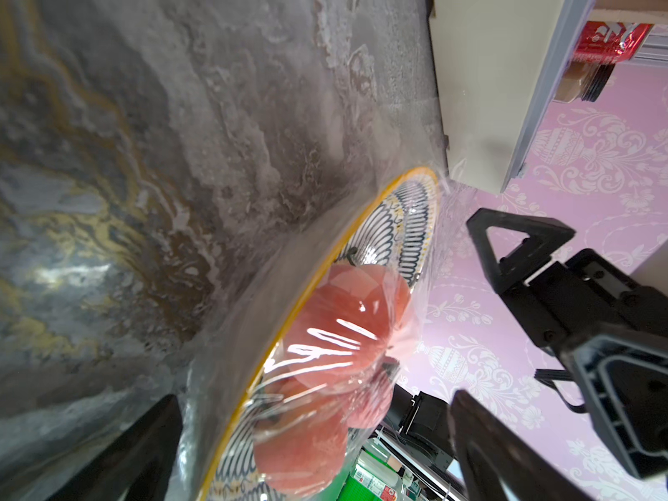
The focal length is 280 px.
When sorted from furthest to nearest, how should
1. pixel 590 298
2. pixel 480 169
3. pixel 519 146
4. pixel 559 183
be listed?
pixel 559 183 > pixel 480 169 > pixel 519 146 > pixel 590 298

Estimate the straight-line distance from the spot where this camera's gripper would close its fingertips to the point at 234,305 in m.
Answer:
0.048

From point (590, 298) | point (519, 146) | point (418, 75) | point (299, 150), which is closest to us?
point (299, 150)

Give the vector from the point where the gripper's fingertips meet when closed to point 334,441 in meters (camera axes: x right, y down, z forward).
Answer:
(0.006, 0.036, 0.040)

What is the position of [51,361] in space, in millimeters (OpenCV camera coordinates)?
(-68, 25, 64)

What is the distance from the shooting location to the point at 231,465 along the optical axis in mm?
112

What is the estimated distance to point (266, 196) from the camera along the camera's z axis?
0.337ft

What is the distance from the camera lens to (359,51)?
114 mm

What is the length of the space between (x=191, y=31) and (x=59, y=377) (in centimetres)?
8.5

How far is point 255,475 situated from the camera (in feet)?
0.418

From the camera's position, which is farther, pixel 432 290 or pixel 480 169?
pixel 432 290

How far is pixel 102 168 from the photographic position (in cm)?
5.8

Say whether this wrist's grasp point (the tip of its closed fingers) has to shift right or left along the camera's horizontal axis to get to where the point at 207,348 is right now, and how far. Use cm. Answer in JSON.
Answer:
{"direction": "left", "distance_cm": 4.4}

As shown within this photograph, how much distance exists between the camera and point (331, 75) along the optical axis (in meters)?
0.106

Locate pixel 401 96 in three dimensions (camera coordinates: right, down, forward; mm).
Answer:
(38, -83, 163)

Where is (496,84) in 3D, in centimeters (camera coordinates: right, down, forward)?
(9.6, -9.2, 17.2)

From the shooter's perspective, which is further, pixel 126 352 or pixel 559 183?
pixel 559 183

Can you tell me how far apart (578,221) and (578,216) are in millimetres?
12

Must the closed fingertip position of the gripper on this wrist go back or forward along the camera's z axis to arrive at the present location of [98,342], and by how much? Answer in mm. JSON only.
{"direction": "back", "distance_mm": 24}

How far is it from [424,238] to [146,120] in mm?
174

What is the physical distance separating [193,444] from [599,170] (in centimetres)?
87.1

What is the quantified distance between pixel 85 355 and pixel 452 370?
0.838m

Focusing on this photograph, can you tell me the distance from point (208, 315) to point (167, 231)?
3.9 cm

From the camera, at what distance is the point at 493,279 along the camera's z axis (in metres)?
0.233

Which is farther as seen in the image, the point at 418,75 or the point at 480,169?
the point at 480,169

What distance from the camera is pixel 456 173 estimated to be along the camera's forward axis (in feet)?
1.081

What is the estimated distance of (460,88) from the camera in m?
0.189
